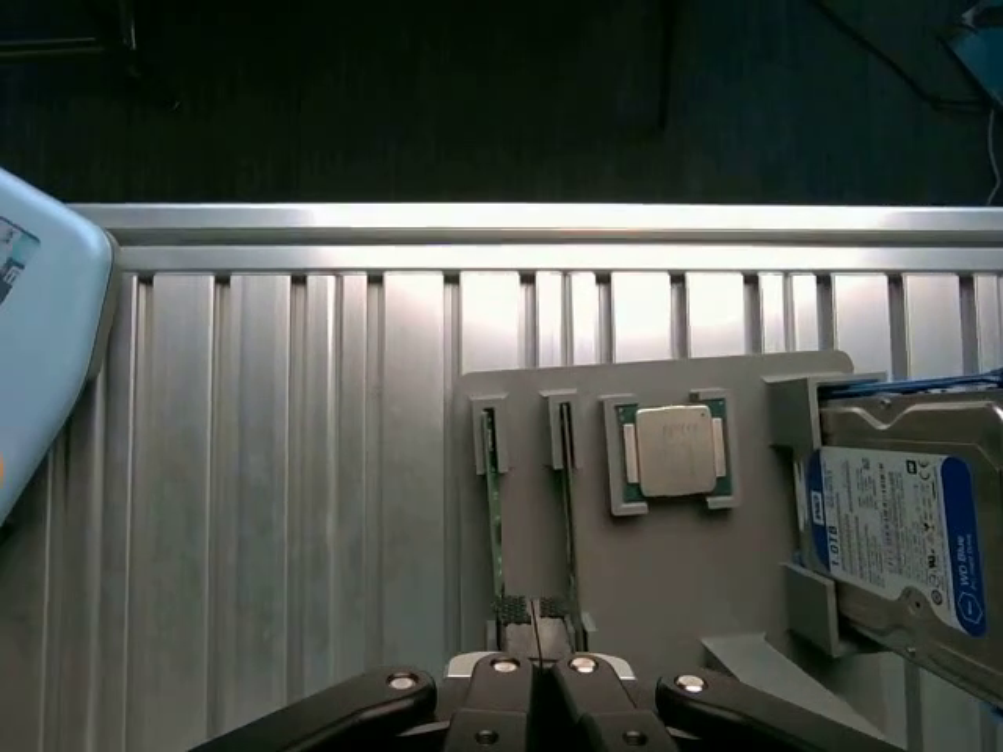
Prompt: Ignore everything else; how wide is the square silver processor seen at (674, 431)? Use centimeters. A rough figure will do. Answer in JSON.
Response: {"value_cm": 4}

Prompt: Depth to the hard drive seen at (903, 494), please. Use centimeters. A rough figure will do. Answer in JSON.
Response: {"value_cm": 23}

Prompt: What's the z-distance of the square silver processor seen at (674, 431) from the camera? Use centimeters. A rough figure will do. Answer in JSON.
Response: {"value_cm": 30}

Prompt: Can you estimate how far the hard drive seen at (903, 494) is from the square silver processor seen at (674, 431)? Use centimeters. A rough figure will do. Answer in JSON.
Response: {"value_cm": 10}

